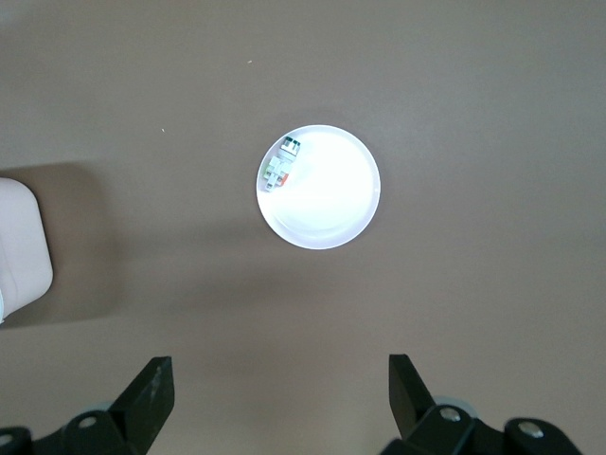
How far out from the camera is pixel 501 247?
570 millimetres

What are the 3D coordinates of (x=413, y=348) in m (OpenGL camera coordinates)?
(0.177, -0.195, -0.598)

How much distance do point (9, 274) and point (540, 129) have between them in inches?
30.61

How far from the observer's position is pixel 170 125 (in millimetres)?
559

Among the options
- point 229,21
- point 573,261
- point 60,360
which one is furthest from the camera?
point 60,360

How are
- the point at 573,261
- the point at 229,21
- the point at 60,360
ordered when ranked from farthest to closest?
the point at 60,360 → the point at 573,261 → the point at 229,21

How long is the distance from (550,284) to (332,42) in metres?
0.505

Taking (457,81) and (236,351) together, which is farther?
(236,351)

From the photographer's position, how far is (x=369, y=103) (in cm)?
54.5

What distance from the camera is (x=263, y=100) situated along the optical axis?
54.9 centimetres

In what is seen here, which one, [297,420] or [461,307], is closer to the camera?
[461,307]

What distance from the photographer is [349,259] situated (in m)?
0.580

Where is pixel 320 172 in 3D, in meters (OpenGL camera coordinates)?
(0.023, 0.087, -0.560)

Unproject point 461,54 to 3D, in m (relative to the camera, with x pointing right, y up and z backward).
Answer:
(0.229, 0.255, -0.531)

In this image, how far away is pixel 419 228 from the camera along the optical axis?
570 millimetres

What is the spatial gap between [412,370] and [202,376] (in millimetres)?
565

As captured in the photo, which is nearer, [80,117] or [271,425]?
[80,117]

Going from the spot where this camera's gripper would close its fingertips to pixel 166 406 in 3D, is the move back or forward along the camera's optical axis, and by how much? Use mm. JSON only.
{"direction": "back", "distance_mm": 24}

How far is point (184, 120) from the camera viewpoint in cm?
55.7

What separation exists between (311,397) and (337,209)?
1.051 ft

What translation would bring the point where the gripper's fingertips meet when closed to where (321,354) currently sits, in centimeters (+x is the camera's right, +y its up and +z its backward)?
(3.8, -14.8, -44.1)

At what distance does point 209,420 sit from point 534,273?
59.0 centimetres

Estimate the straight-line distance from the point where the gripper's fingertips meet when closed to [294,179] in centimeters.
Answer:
42.1

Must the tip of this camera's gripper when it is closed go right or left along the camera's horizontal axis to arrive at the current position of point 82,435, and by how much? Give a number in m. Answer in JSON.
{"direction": "left", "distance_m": 0.049}

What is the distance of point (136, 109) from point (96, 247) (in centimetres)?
23.1

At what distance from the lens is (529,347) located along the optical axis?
592 millimetres

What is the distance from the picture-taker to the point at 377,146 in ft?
1.818
